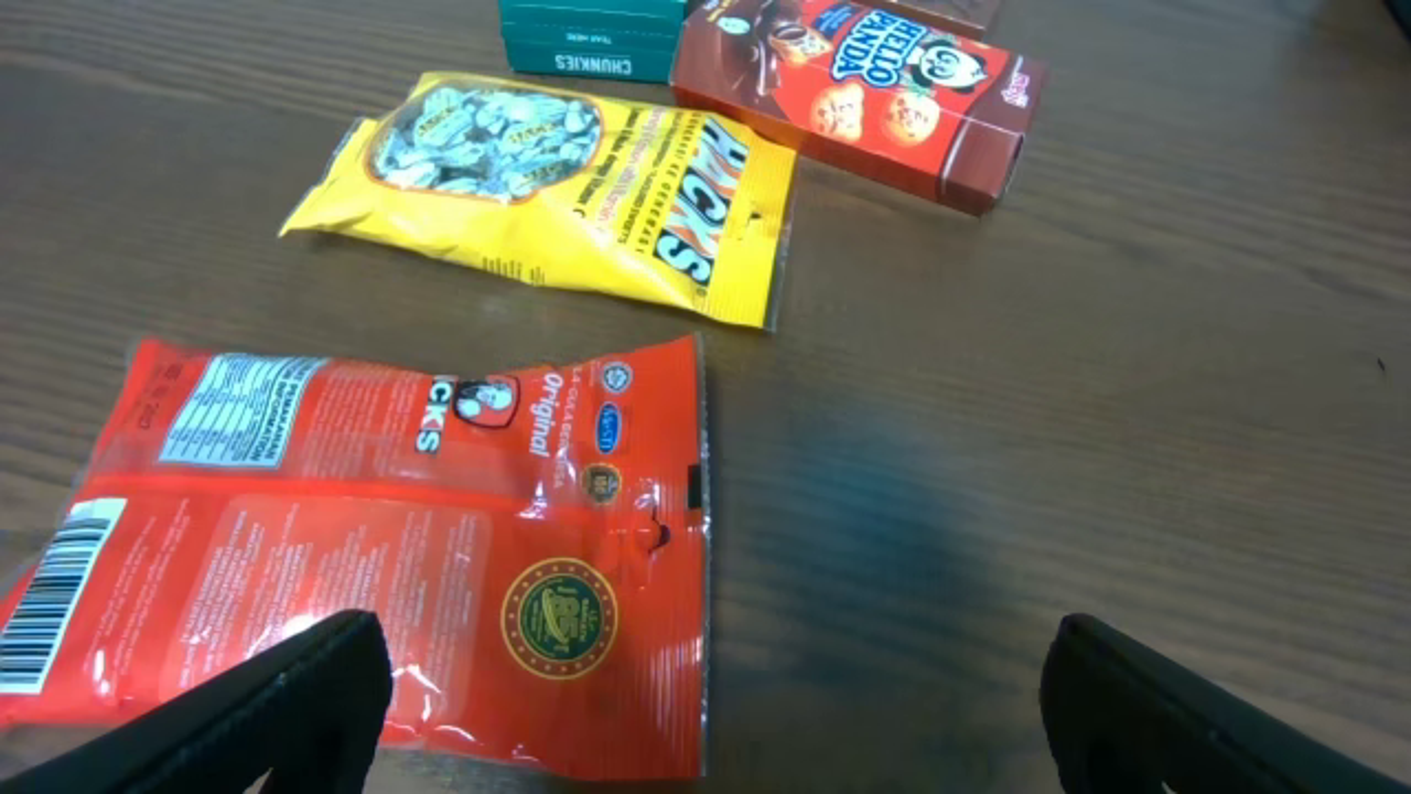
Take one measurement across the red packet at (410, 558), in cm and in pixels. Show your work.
Actual size ≈ 15.0 cm
Edges: (42, 558), (708, 558)
Size in pixels = 708 - 42 = 666 px
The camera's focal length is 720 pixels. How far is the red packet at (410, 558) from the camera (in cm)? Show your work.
Distance from the camera = focal length × actual size / size in pixels = 720 × 15.0 / 666 = 16.2 cm
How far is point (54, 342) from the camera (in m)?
0.227
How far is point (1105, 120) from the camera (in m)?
0.339
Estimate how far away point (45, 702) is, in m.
0.147
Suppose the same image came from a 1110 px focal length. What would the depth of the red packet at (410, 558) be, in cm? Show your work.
Distance from the camera = focal length × actual size / size in pixels = 1110 × 15.0 / 666 = 25.0 cm
